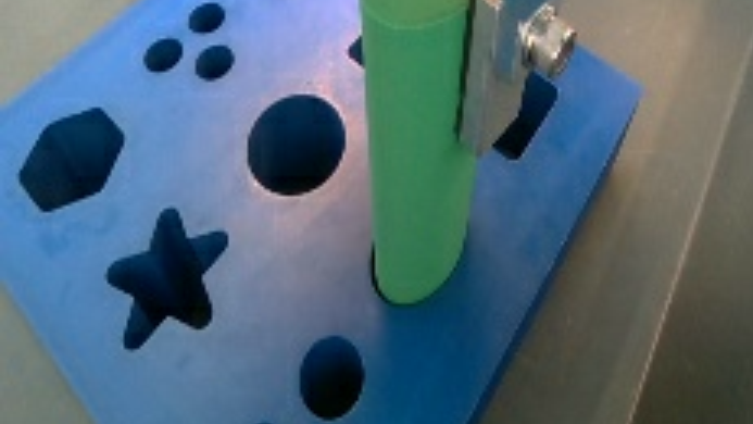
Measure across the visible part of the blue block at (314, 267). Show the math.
True size: about 23.3 cm
Edges: (33, 89), (493, 380)
Size in the image = sqrt((493 - 33)^2 + (380 - 89)^2) = 544 px
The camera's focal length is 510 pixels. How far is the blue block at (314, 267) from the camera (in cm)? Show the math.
Distance = focal length * true size / size in the image = 510 * 23.3 / 544 = 21.8 cm
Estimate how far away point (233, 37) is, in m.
0.259
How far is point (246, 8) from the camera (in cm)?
27.0
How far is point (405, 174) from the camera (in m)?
0.147
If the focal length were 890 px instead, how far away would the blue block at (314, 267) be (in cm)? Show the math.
Distance = focal length * true size / size in the image = 890 * 23.3 / 544 = 38.1 cm
